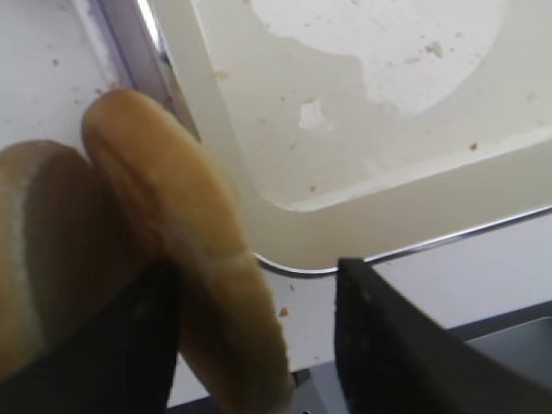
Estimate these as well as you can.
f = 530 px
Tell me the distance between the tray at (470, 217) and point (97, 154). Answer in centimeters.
Close to 11.2 centimeters.
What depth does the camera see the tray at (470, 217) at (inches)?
6.6 inches, roughly.
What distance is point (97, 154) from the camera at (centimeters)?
It's roughly 11.6 centimeters from the lens.
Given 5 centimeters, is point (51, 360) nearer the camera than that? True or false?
False.
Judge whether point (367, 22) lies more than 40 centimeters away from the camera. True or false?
False.
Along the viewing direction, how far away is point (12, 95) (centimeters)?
15.6 centimeters from the camera.
